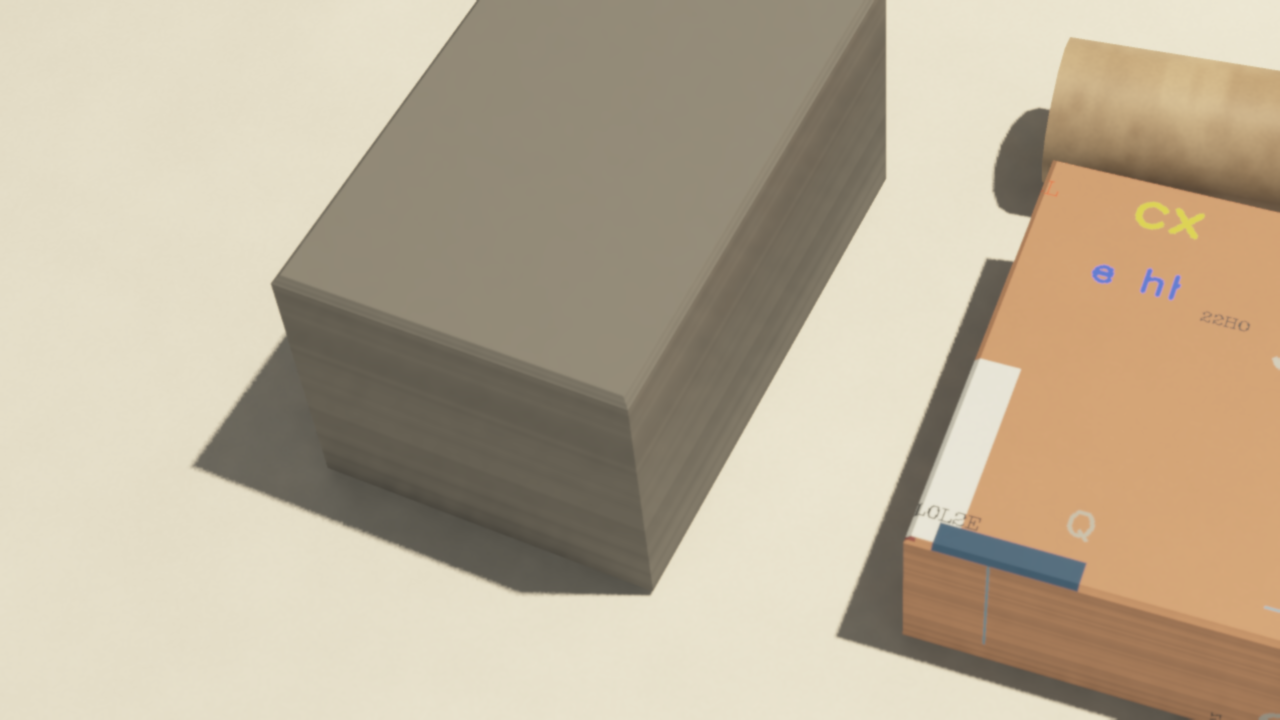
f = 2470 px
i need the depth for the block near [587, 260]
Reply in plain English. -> 36 cm from the camera.
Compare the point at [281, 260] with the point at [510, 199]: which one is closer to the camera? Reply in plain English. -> The point at [510, 199] is the nearer one.
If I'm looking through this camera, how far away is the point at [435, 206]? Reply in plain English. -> 36 cm.
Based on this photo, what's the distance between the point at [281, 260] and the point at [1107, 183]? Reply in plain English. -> Just about 14 cm.
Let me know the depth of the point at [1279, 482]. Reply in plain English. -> The point at [1279, 482] sits about 35 cm away.
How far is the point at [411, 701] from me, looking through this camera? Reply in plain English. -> 37 cm or so.
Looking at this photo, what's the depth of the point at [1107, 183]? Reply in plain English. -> Maybe 39 cm.
